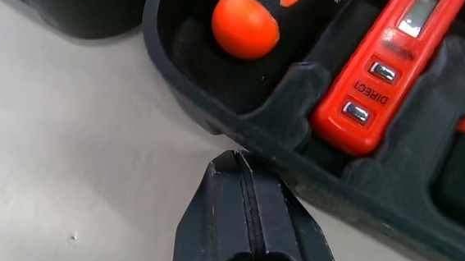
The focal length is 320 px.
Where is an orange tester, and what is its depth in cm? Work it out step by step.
Position in the image: (389, 61)
Edges: (371, 27), (427, 62)
Size in the image = √((427 - 371)² + (62 - 27)²) = 66 px
Actual size ≈ 1.9 cm
Distance from the camera = focal length × actual size / size in the image = 320 × 1.9 / 66 = 9.2 cm
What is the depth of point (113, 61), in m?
0.116
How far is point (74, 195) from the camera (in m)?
0.102
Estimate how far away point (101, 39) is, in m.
0.117
